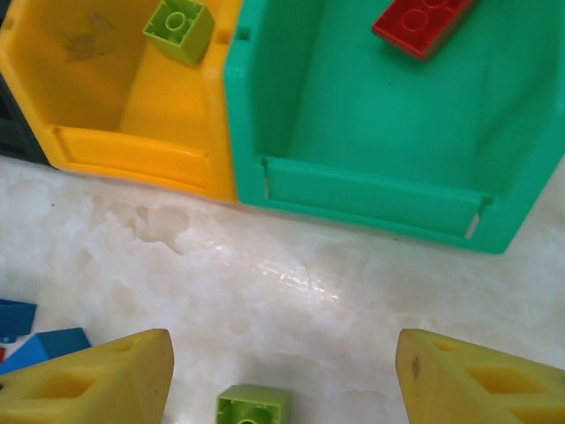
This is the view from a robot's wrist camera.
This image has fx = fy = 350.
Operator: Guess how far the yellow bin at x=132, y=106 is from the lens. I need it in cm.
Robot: ~23.4 centimeters
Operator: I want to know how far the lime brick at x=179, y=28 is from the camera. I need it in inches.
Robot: ~8.3 inches
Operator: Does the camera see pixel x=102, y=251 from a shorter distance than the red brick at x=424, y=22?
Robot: no
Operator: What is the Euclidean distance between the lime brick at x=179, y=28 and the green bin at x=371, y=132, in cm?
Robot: ~13.3 centimeters
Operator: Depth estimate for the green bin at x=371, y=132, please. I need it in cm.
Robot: ~19.3 centimeters
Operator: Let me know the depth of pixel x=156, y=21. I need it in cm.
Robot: ~21.6 centimeters
